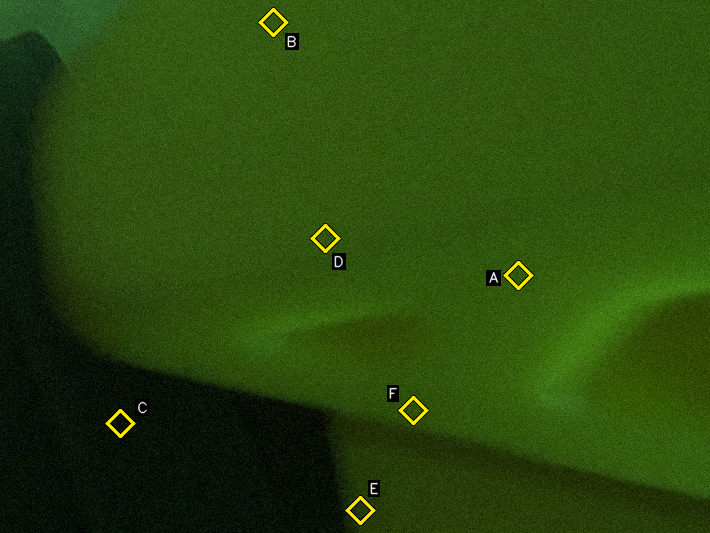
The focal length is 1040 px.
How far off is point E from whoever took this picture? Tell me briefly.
It's roughly 64 mm from the lens.

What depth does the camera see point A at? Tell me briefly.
Estimated at 39 mm.

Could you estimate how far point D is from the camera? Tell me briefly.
Somewhere near 39 mm.

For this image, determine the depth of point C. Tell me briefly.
Estimated at 55 mm.

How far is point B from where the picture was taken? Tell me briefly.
The depth is 42 mm.

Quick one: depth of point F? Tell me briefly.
The camera is 47 mm from point F.

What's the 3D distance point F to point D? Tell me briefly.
I'd say 12 mm.

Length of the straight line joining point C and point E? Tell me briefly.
About 17 mm, straight-line.

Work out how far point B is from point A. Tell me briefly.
Around 14 mm.

